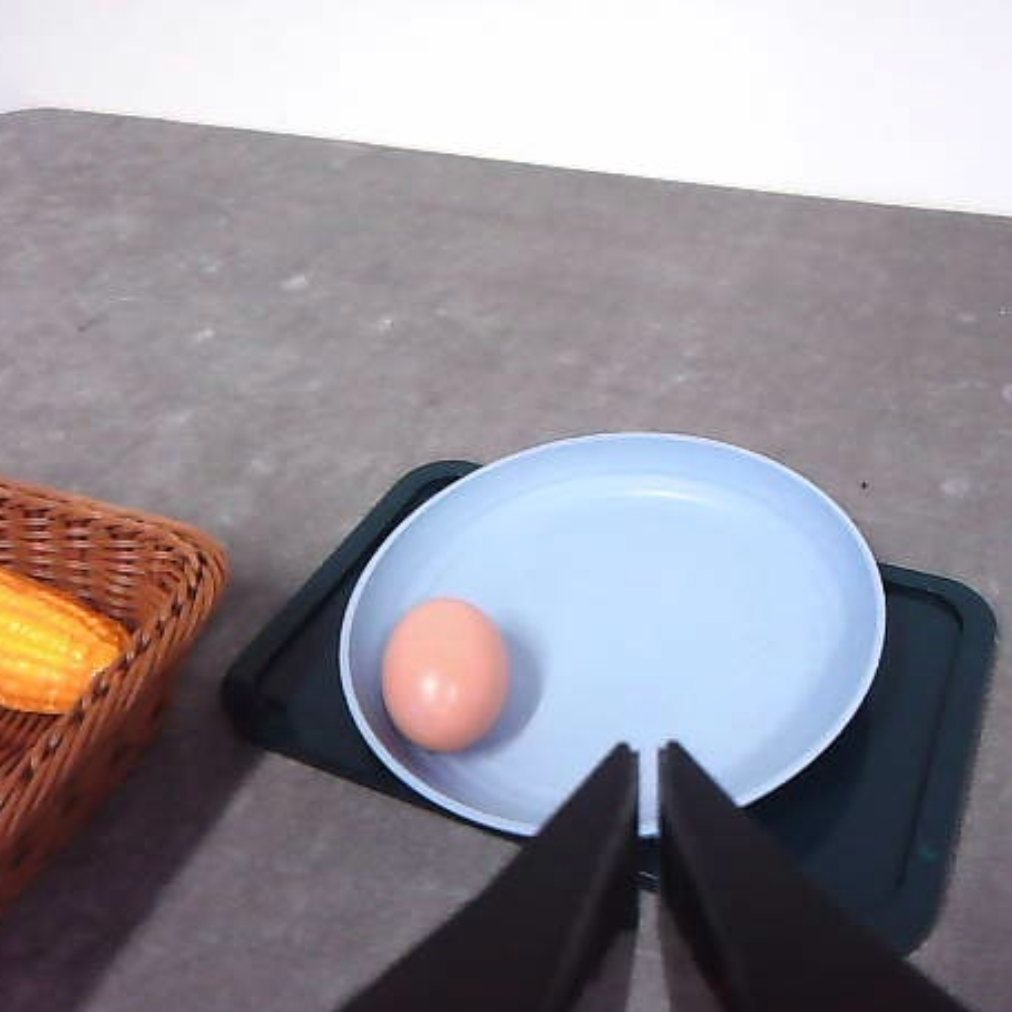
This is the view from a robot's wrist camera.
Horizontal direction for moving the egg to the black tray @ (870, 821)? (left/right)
right
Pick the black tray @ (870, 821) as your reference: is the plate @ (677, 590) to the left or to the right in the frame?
left
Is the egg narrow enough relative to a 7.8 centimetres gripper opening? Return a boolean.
true
